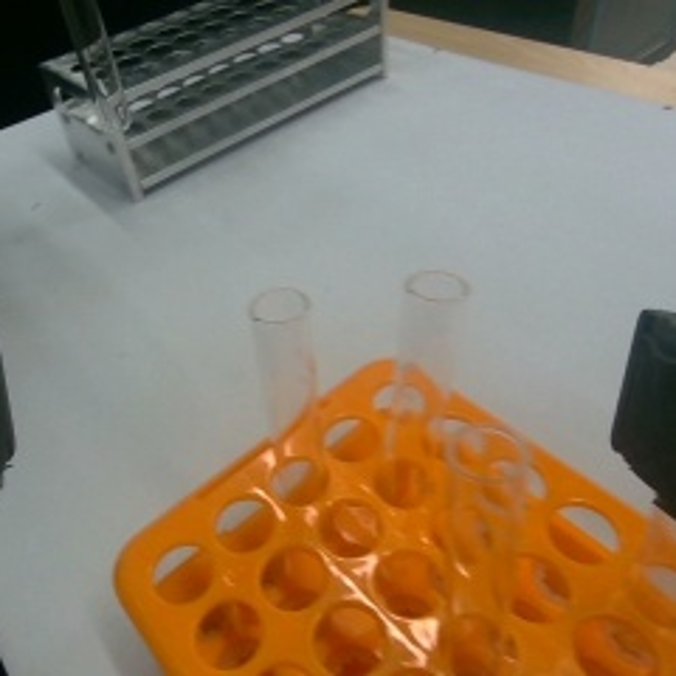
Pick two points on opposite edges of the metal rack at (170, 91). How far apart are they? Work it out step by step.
Real size ≈ 19.9 cm
Opposite edges: (52, 99), (322, 99)
Apparent size = 322 − 52 = 270 px
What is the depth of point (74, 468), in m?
0.27
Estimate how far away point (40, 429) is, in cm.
28.5
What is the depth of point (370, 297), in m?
0.32
